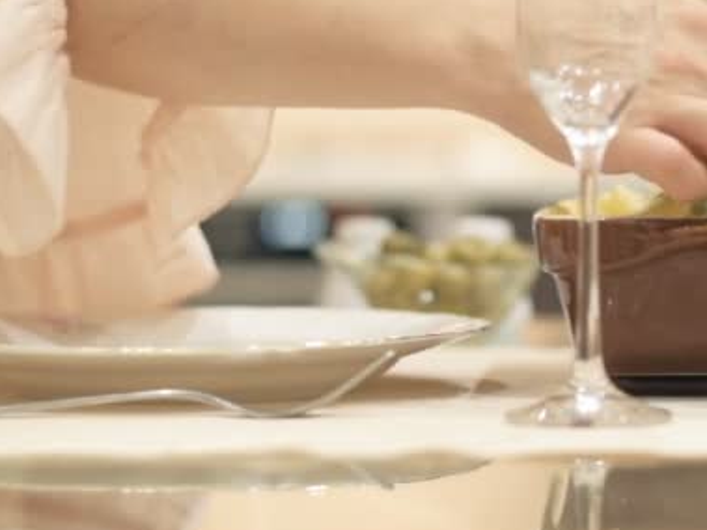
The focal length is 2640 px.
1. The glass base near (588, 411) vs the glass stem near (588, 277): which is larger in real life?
the glass stem
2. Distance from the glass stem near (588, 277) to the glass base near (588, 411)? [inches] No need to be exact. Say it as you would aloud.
two inches
